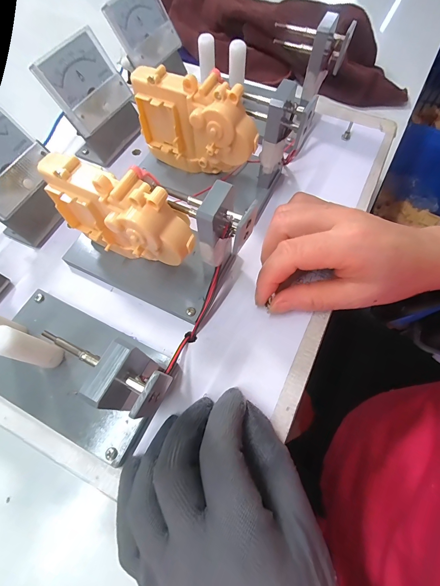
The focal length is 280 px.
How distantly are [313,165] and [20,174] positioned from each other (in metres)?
0.247

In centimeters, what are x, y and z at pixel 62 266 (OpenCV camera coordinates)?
(-12.7, -2.2, 22.8)

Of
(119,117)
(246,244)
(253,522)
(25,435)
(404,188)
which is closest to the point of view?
(253,522)

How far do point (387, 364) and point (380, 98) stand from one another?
407 mm

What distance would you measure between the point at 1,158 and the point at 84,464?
0.219m

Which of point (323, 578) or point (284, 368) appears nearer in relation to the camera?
point (323, 578)

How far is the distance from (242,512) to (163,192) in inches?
6.34

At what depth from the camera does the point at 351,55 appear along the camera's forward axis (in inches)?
15.54

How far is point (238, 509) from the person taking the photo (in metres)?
0.128

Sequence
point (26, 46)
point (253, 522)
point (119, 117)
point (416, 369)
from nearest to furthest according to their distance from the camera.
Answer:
point (253, 522)
point (119, 117)
point (416, 369)
point (26, 46)

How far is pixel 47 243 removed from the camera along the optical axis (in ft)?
0.784

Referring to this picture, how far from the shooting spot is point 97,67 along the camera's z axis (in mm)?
245

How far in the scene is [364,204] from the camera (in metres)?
0.252

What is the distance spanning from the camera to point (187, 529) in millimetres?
131

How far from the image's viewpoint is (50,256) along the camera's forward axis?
9.19 inches

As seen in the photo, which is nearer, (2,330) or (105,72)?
(2,330)

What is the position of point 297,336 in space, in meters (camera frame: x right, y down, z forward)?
(0.055, 0.031, 0.202)

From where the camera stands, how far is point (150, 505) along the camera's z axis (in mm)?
138

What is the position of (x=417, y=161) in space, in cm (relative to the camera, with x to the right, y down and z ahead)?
(61.5, -40.9, 87.8)

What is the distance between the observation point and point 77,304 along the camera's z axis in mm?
215

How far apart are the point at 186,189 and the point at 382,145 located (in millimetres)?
200

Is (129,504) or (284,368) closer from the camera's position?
(129,504)

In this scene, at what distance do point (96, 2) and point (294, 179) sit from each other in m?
0.621
